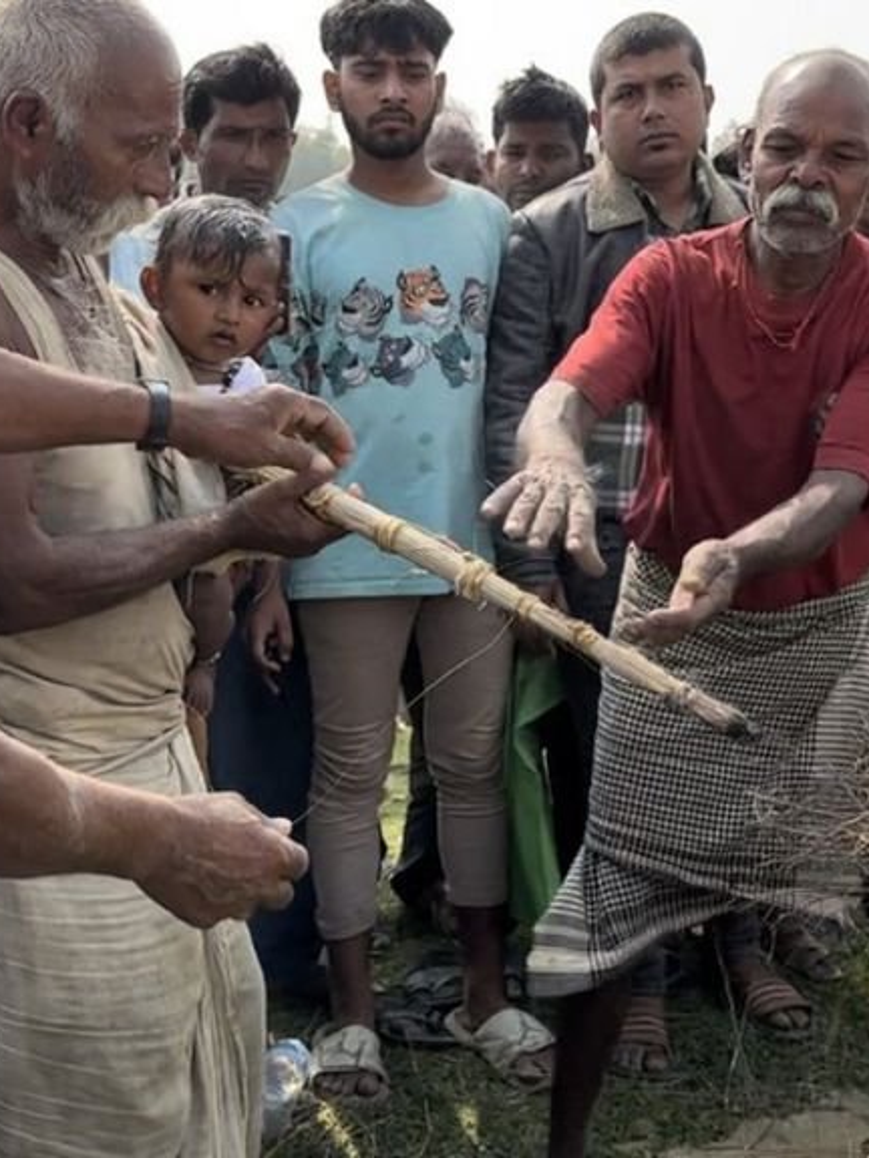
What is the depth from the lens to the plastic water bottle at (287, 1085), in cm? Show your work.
Edge pixels: (279, 1038), (274, 1143)
Actual size across the view ≈ 21.6 cm
Size in pixels = √((279 - 274)² + (1143 - 1038)²) = 105 px
Focal length ≈ 1940 px
Depth = focal length · actual size / size in pixels = 1940 · 21.6 / 105 = 399.1 cm
